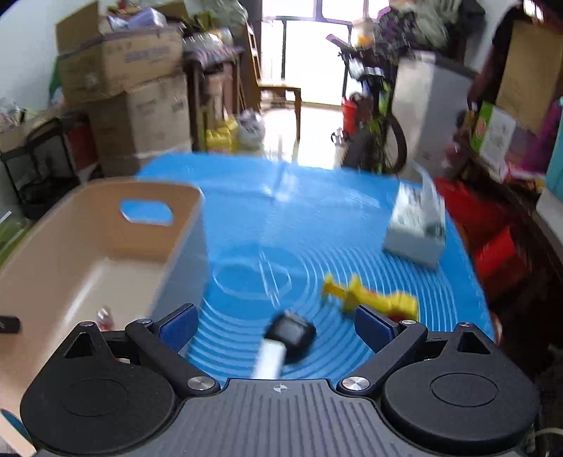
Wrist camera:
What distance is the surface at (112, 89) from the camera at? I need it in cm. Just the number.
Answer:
59
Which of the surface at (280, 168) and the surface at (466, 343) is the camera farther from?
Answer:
surface at (280, 168)
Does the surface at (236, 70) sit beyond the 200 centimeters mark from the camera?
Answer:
No
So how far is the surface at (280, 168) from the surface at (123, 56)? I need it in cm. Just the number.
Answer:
68
